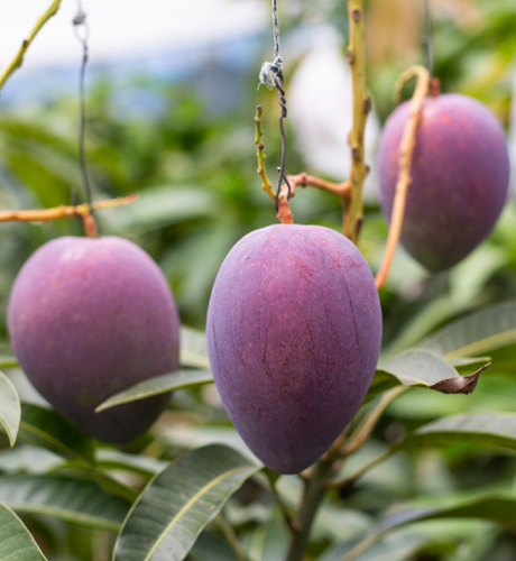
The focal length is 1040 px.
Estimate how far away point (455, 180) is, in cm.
66.1
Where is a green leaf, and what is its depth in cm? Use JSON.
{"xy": [158, 386], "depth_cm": 60.3}
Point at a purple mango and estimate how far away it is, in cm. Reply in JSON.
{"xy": [294, 339], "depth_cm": 49.9}
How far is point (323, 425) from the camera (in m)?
0.519
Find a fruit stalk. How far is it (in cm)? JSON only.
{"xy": [404, 166], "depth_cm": 63.9}
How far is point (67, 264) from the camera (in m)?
0.602
